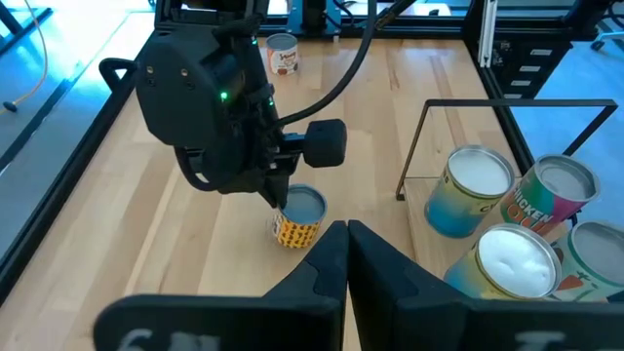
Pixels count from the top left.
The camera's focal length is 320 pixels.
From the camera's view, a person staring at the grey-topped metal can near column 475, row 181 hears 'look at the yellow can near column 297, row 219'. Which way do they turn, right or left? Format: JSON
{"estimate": "left"}
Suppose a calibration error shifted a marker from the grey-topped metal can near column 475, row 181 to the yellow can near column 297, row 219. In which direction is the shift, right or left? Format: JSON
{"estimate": "left"}
